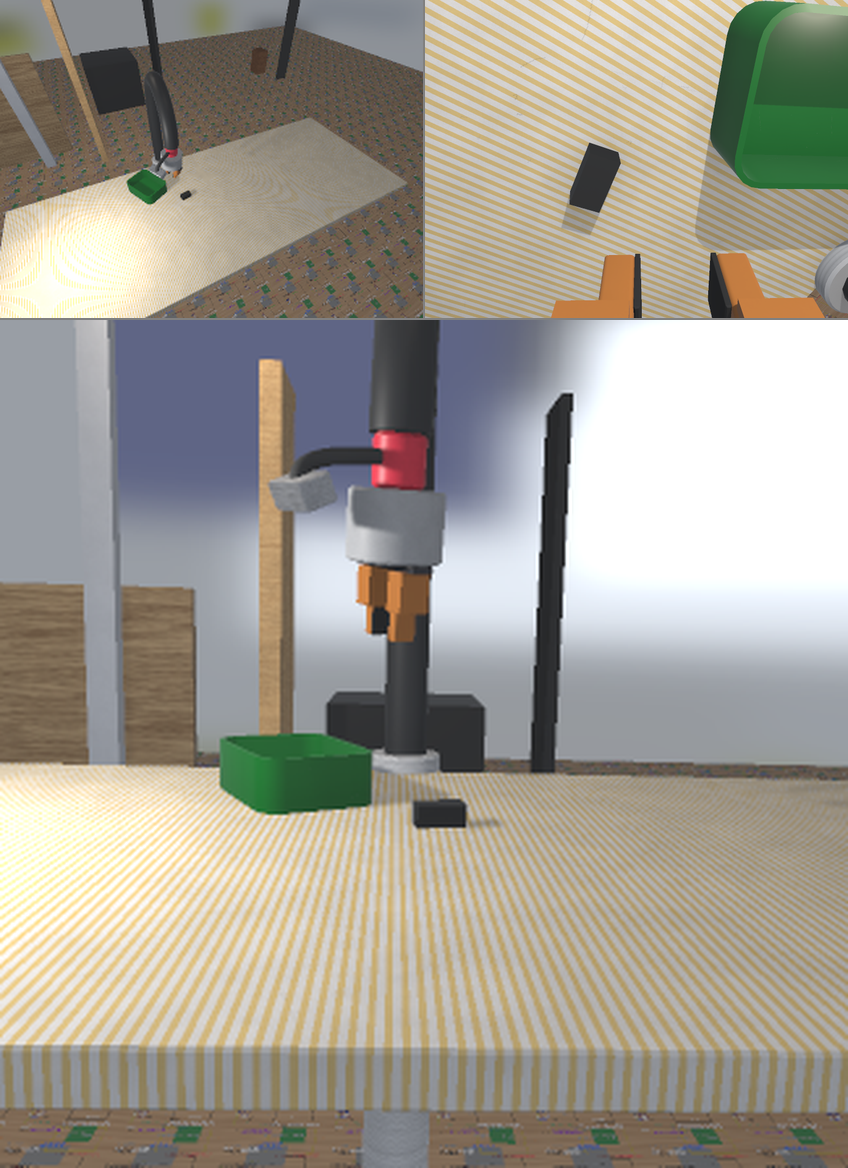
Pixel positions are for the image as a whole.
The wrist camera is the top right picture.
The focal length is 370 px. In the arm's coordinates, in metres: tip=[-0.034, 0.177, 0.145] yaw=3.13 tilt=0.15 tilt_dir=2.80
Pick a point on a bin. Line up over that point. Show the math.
Bin: pixel (785, 96)
Going straight down, the gripper lands at: (624, 121)
Error right in the image ≈ 0.130 m
Error up in the image ≈ 0.012 m
Image right, in the arm's axes = (cos(yaw), sin(yaw)) = (cos(3.13), sin(3.13)) = (-1.000, 0.012)
Image up, in the arm's axes = (-sin(yaw), cos(yaw)) = (-0.012, -1.000)
Move = error right × image right + error up × image up = 0.130 × (-1.000, 0.012) + 0.012 × (-0.012, -1.000) = (-0.130, -0.010) m
Target = tip + move = (-0.034, 0.177) + (-0.130, -0.010) = (-0.164, 0.167) m
Length of the move = √((-0.130)² + (-0.010)²) = 0.130 m
Already lined up (within 0.02 m)? 0.130 ≥ 0.02, so no
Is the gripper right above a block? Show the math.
Block: pixel (594, 177)
Going straight down, the gripper lands at: (624, 121)
Error right in the image ≈ -0.027 m
Error up in the image ≈ -0.036 m
Image right, in the arm's axes = (cos(yaw), sin(yaw)) = (cos(3.13), sin(3.13)) = (-1.000, 0.012)
Image up, in the arm's axes = (-sin(yaw), cos(yaw)) = (-0.012, -1.000)
Move = error right × image right + error up × image up = -0.027 × (-1.000, 0.012) + (-0.036) × (-0.012, -1.000) = (0.027, 0.036) m
Target = tip + move = (-0.034, 0.177) + (0.027, 0.036) = (-0.007, 0.213) m
Length of the move = √(0.027² + 0.036²) = 0.045 m
Lined up (within 0.02 m)? 0.045 ≥ 0.02, so no
